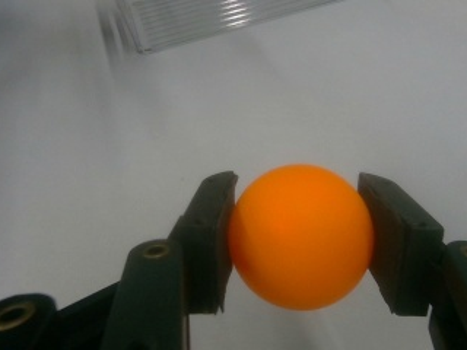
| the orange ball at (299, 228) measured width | 37 millimeters |
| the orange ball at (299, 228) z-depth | 76 millimeters |
